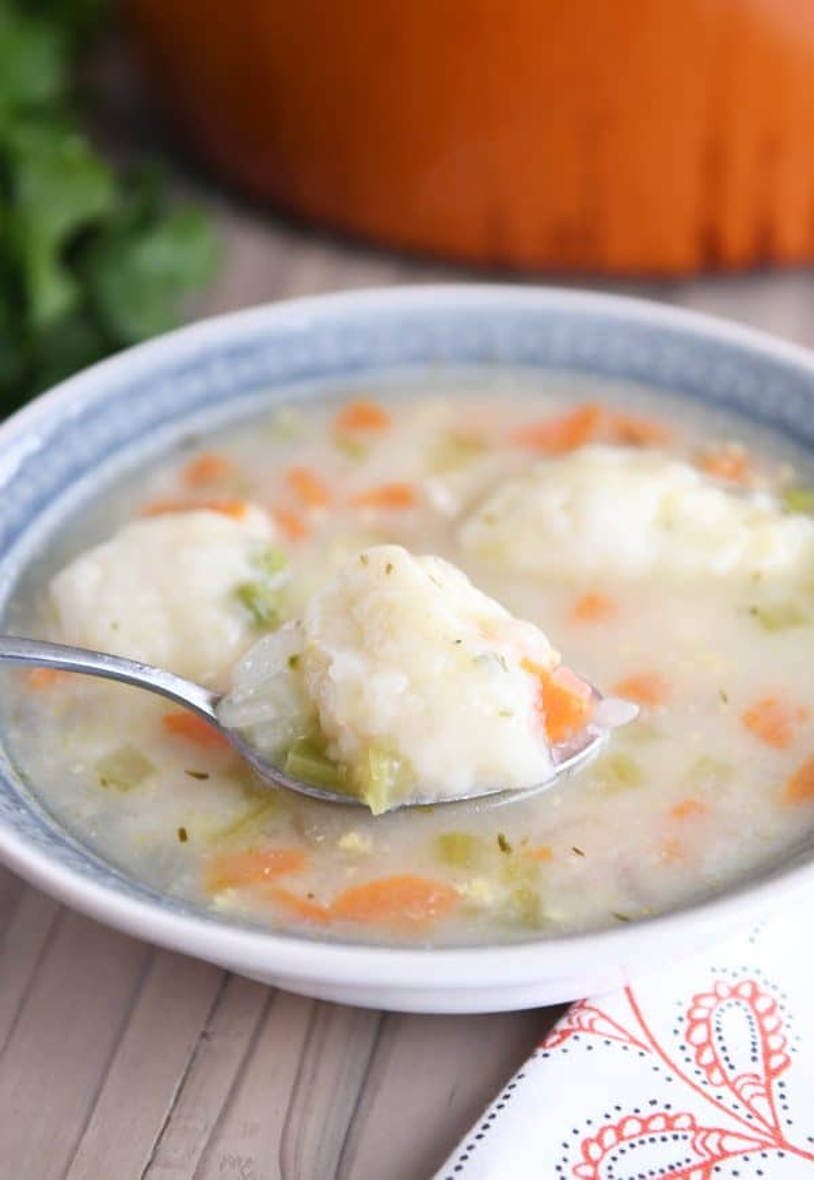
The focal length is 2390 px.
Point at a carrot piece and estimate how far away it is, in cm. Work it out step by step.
Pixel: (396, 901)
Opposite edges: (331, 906), (457, 897)
Span in the image = sqrt((457 - 331)**2 + (906 - 897)**2) = 126 px
Physical span ~ 2.2 cm
Depth = focal length * physical span / span in the image = 2390 * 2.2 / 126 = 41.7 cm
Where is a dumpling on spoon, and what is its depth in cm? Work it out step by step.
Pixel: (406, 686)
Opposite edges: (235, 676), (593, 700)
Span in the image = sqrt((593 - 235)**2 + (700 - 676)**2) = 359 px
Physical span ~ 6.3 cm
Depth = focal length * physical span / span in the image = 2390 * 6.3 / 359 = 41.9 cm
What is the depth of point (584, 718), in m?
0.432
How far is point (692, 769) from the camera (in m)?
0.430
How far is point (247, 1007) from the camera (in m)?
0.430
